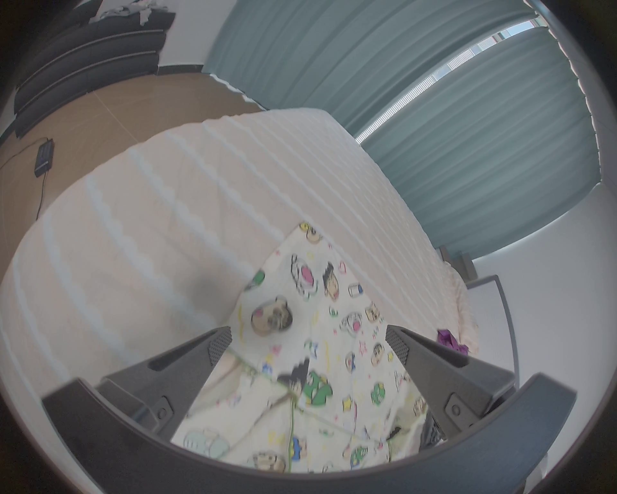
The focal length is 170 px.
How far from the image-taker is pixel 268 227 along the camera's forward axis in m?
0.241

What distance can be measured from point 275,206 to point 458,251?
6.846 feet

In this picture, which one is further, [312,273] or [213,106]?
[213,106]

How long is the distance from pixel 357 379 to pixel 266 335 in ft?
0.581

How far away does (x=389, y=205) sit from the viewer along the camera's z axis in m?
0.680

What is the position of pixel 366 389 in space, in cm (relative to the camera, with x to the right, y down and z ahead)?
(10.0, 24.2, 21.8)

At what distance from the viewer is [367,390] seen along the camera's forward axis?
0.715ft

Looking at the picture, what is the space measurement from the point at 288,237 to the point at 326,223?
0.107m

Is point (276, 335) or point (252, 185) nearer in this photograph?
point (276, 335)

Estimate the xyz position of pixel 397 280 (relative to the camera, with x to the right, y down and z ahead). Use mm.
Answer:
(261, 97, 437)

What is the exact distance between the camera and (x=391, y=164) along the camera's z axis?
1136mm

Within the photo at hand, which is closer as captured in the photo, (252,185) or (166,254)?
(166,254)

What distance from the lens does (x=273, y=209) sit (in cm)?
26.1

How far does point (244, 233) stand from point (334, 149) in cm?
51.7

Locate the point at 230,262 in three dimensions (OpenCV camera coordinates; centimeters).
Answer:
(-9.1, 1.9, 18.7)

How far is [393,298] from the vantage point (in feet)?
1.253

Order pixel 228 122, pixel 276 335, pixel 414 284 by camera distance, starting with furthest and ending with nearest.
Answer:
1. pixel 414 284
2. pixel 228 122
3. pixel 276 335

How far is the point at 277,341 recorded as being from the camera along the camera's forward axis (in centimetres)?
17.5

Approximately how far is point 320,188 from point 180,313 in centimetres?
34.7

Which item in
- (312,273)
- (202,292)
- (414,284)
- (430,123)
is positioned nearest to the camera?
(202,292)

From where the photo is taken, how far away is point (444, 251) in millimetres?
1443

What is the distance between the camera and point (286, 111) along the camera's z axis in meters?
0.486

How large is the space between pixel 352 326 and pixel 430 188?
142.8 cm
